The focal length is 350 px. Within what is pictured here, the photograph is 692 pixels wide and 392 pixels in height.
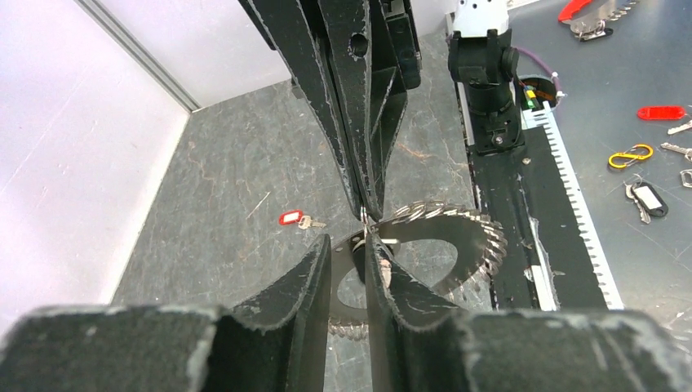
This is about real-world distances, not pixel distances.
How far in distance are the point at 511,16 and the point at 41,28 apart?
928 mm

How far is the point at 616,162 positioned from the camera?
0.456 meters

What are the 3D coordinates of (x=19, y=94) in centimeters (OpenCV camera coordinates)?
(-60.8, -18.9, 64.1)

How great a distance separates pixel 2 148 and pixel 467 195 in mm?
783

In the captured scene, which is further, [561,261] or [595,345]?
[561,261]

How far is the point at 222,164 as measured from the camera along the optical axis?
793mm

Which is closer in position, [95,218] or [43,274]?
[43,274]

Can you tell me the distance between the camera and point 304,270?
4.07 inches

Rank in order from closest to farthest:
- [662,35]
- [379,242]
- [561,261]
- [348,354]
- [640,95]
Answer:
[379,242]
[561,261]
[348,354]
[640,95]
[662,35]

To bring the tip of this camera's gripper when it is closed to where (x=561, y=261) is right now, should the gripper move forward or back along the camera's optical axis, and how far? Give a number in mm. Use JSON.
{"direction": "forward", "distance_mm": 269}

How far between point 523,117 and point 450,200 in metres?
0.183

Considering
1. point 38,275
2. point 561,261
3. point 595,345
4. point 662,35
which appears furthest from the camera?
point 38,275

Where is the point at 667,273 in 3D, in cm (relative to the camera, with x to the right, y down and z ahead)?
(33.7, 8.2, 37.3)

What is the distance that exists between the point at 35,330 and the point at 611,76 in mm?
682

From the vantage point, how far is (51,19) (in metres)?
0.712

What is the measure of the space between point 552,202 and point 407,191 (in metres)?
0.203

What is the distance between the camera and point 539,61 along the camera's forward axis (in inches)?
23.41

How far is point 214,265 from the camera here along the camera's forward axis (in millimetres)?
636

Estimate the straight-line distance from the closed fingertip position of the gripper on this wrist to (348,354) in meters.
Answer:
0.362

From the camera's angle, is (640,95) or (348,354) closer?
(348,354)

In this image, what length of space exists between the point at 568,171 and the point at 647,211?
9.9cm

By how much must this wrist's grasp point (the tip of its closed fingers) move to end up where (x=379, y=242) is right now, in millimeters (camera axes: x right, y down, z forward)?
(12, -2, -15)

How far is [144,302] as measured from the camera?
651 millimetres

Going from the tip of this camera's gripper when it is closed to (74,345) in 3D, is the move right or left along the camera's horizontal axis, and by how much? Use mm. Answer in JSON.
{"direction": "left", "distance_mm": 23}

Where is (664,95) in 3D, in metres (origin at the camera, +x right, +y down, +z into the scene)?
(0.431, -0.141, 0.481)

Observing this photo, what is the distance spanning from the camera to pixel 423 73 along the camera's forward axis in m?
0.699

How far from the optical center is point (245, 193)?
709 millimetres
